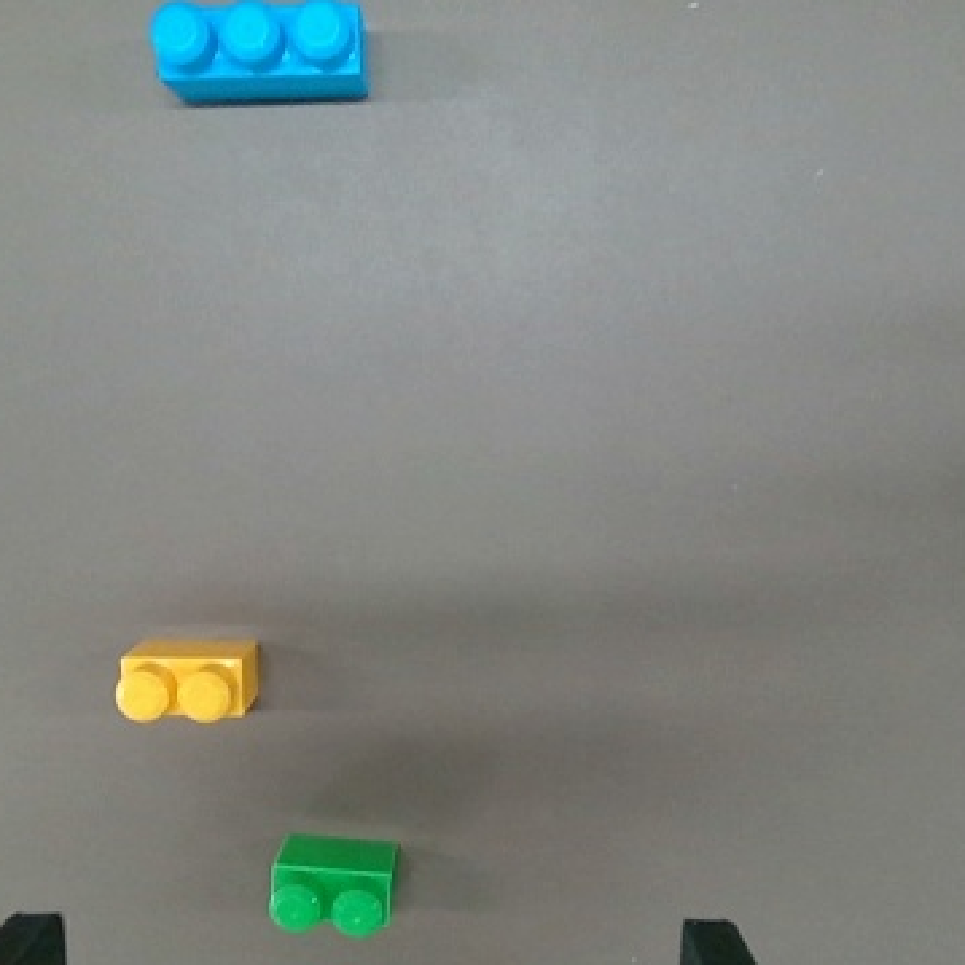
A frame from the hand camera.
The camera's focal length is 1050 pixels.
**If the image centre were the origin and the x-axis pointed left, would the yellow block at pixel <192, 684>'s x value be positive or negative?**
Positive

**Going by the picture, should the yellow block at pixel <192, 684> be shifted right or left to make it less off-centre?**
Right

